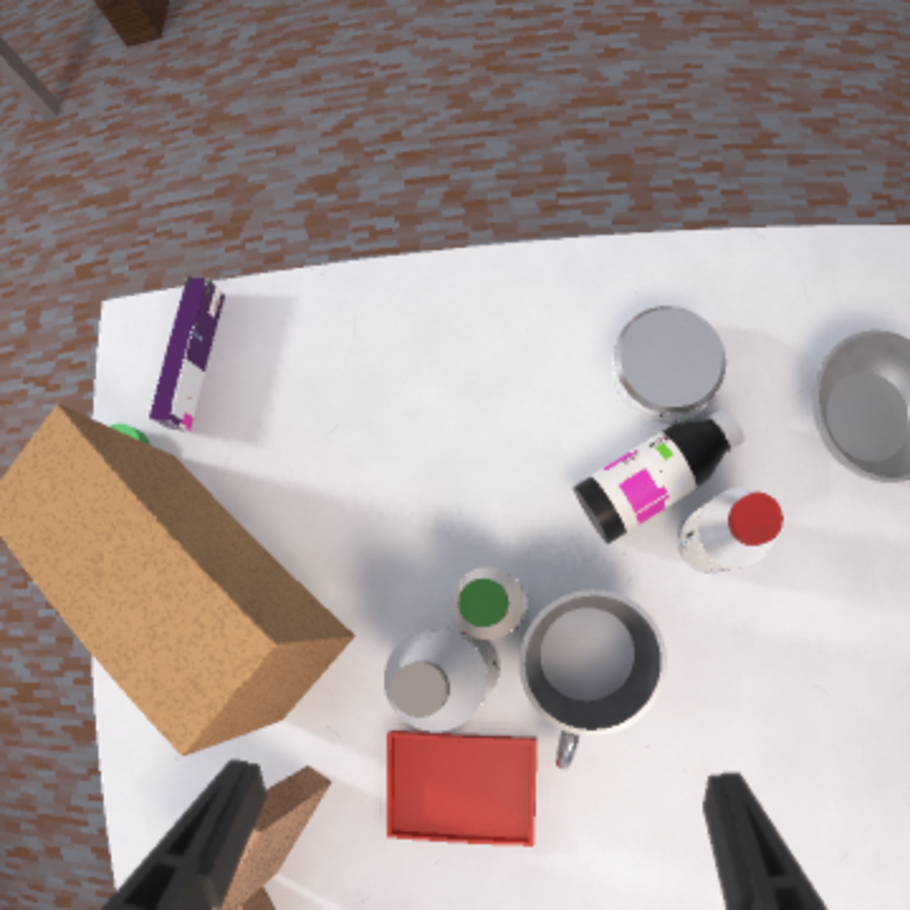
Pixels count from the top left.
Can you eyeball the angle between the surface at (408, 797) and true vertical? 88 degrees
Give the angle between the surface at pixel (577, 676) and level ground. 0 degrees
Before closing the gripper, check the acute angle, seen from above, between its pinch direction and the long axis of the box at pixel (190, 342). 81 degrees
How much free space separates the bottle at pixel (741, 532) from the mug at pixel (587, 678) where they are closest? 2 in
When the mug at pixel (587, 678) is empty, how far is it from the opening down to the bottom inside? 4 in
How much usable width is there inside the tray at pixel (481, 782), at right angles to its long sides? 3 in
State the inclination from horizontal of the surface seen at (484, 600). 0 degrees
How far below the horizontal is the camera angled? 76 degrees
